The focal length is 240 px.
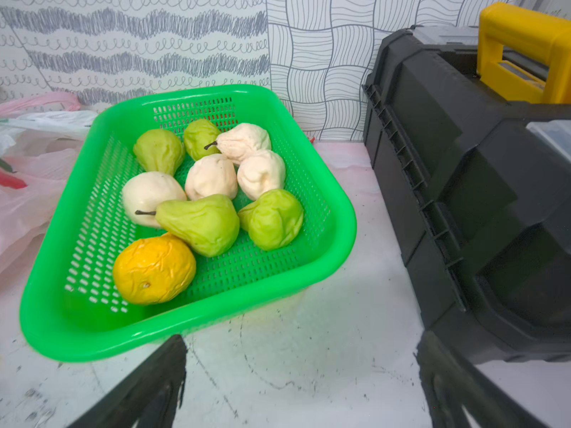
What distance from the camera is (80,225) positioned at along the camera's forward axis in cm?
23.5

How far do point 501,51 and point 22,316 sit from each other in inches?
18.53

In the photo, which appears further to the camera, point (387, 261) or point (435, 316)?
point (387, 261)

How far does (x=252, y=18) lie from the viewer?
0.377 metres

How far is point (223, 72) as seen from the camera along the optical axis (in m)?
0.434

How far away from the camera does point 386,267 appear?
285 millimetres

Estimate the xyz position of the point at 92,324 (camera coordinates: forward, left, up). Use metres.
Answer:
(0.194, 0.148, -0.079)

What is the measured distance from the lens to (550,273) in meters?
0.122

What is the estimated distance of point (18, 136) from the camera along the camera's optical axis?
425 mm

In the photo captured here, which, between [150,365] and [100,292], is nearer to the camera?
[150,365]

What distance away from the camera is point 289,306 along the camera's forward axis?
0.264m

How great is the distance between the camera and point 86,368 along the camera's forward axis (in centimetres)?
23.9

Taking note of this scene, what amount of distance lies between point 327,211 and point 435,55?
21.2 centimetres

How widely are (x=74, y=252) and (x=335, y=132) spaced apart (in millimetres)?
449

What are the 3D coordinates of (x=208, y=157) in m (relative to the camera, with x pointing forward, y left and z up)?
(0.327, 0.102, 0.072)

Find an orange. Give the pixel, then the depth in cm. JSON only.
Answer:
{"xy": [153, 269], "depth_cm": 23.0}

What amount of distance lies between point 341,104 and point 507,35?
0.900ft

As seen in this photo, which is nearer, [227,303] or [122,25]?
[227,303]
